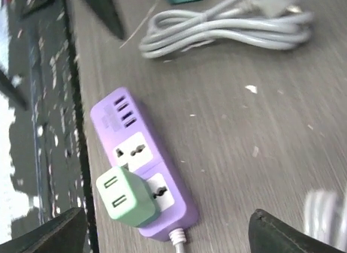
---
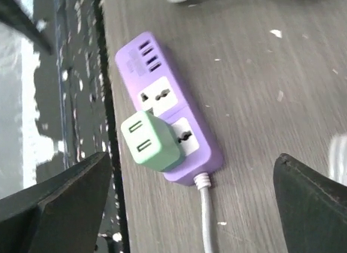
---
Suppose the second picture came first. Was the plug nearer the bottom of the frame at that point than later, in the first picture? no
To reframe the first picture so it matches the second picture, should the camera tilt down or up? down
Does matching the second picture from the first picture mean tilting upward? no
